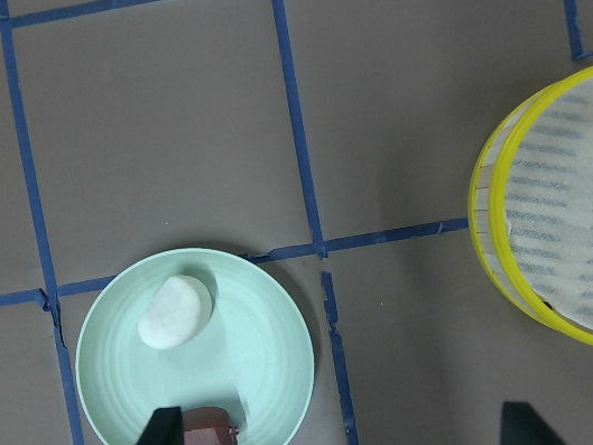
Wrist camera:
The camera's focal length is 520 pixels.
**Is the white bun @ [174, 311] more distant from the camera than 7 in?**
yep

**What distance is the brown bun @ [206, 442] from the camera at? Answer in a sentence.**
The brown bun @ [206, 442] is at a depth of 0.41 m.

